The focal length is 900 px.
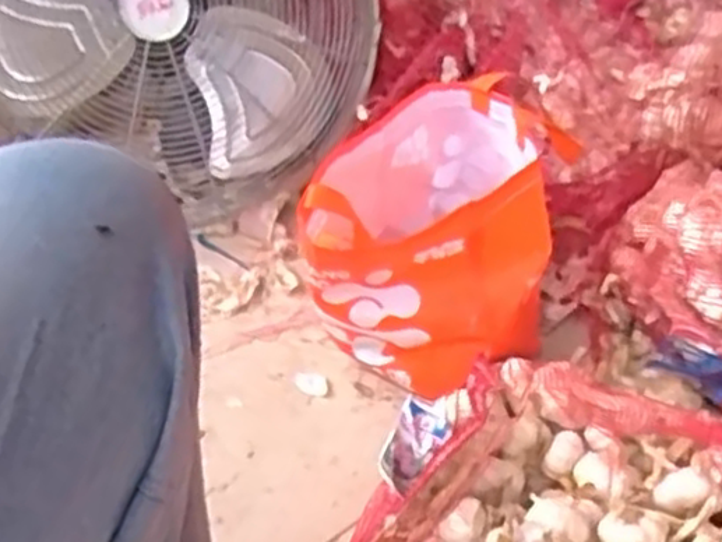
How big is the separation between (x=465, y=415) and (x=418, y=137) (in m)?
0.337

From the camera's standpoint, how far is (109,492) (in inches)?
14.49

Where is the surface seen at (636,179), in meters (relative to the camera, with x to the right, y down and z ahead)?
(0.306, -0.102, 1.009)

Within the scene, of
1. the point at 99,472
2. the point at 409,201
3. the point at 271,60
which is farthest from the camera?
the point at 271,60

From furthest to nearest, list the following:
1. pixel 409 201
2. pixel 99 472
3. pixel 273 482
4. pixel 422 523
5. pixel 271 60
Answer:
pixel 271 60, pixel 409 201, pixel 273 482, pixel 422 523, pixel 99 472

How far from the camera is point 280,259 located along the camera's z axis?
43.79 inches

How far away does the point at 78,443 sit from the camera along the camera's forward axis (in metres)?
0.360

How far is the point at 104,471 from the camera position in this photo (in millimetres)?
366

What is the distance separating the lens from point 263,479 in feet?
2.798

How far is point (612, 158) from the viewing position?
3.387 feet

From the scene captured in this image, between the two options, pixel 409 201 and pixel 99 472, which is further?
pixel 409 201

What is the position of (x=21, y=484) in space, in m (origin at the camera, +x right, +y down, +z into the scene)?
(-0.133, 0.083, 0.348)

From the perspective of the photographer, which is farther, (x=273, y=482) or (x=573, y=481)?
(x=273, y=482)

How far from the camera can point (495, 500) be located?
0.731m

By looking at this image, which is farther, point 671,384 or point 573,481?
point 671,384

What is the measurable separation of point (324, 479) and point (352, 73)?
1.828 ft

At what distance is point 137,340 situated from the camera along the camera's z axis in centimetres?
38.3

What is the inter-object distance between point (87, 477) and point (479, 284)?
0.575 meters

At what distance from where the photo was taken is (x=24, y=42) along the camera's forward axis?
1.048m

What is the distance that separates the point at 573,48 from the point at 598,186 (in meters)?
0.201

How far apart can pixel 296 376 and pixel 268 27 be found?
17.05 inches

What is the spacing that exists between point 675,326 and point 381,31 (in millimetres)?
544

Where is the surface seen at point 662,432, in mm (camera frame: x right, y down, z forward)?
(244, 131, 735)
